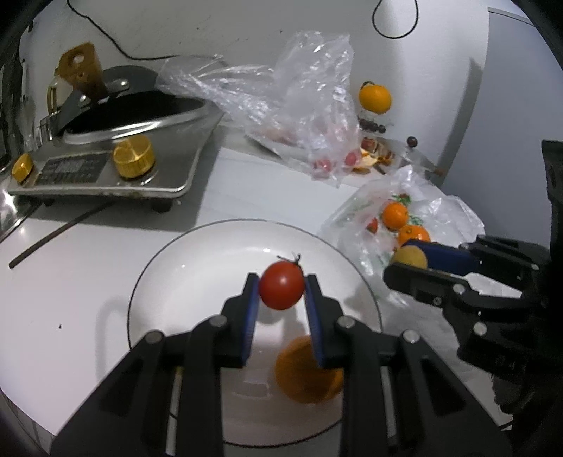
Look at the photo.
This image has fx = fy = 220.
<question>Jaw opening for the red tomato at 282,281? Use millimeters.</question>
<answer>24 mm</answer>
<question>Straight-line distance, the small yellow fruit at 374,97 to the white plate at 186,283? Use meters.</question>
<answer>0.597 m</answer>
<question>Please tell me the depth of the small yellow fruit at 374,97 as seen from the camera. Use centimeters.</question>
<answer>46.5 cm</answer>
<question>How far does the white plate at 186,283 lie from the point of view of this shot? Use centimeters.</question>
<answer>15.5 cm</answer>
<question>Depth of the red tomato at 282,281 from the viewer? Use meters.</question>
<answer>0.107 m</answer>
